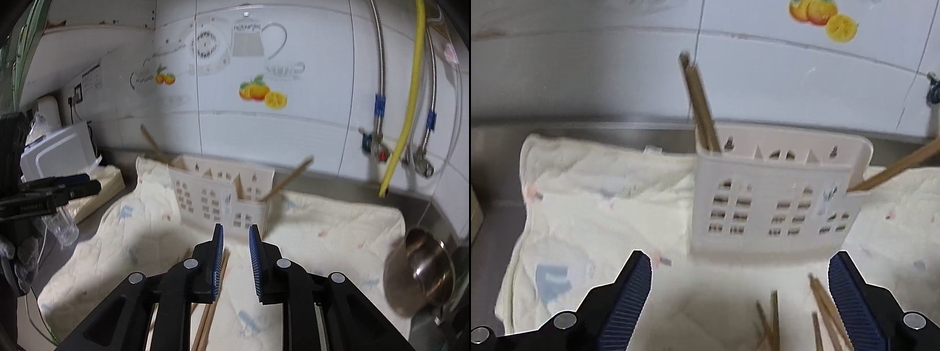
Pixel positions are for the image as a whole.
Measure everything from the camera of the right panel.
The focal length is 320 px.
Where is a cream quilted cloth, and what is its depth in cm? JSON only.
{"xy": [592, 223], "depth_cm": 34.5}
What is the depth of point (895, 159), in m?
0.48
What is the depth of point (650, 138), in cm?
36.2
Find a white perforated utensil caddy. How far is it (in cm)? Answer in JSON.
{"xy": [774, 203], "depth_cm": 30.6}
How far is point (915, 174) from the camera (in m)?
0.49
